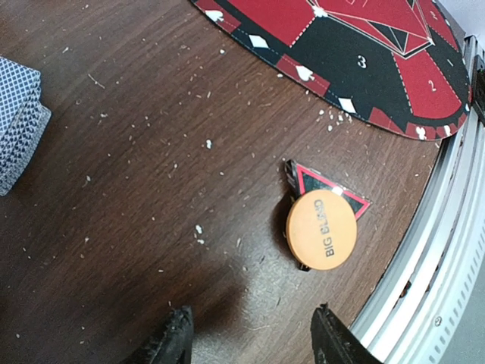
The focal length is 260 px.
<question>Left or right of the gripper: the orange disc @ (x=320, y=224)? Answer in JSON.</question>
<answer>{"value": "right"}</answer>
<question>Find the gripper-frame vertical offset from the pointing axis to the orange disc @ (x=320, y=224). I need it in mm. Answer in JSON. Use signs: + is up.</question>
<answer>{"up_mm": 7}</answer>
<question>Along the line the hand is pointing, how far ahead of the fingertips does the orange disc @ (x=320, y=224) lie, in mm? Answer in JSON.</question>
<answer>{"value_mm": 61}</answer>
